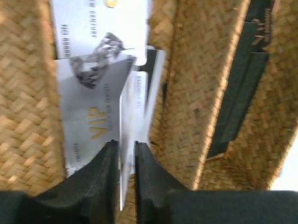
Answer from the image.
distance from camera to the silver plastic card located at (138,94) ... 17.8 centimetres
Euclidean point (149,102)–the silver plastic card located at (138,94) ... 1.2 centimetres
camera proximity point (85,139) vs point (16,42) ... Point (16,42)
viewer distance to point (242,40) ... 18.8 centimetres
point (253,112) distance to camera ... 22.9 centimetres
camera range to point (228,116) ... 22.4 centimetres
